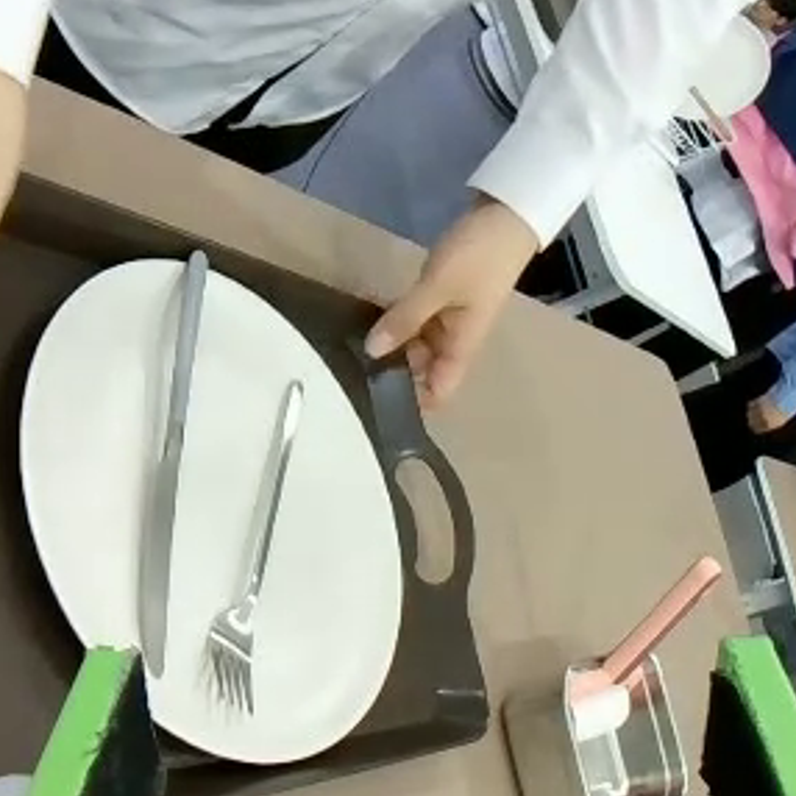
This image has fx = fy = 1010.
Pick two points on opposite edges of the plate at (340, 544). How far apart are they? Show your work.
Physical size: about 25.1 cm
Edge pixels: (110, 271), (311, 754)
Apparent size = sqrt((311 - 110)^2 + (754 - 271)^2) = 523 px
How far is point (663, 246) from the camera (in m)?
1.565
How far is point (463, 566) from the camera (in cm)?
65.2
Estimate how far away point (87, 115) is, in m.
0.534
